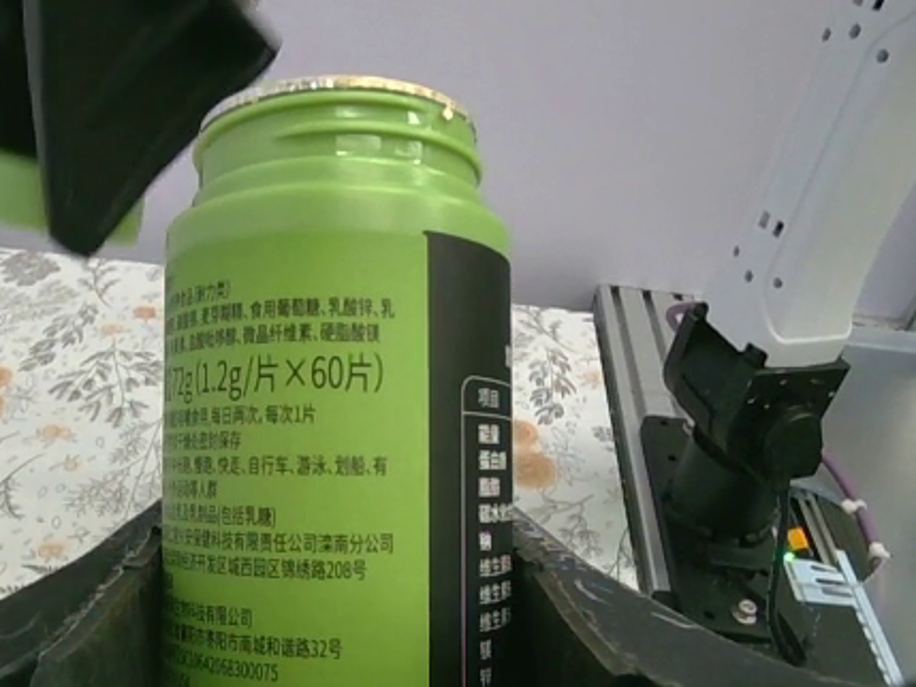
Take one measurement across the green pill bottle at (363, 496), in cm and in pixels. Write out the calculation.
True size: about 4.5 cm
Endpoints: (165, 496), (511, 496)
Size in the image = 511 - 165 = 346 px
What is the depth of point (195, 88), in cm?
22.7
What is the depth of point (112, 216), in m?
0.228
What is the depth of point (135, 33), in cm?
21.0
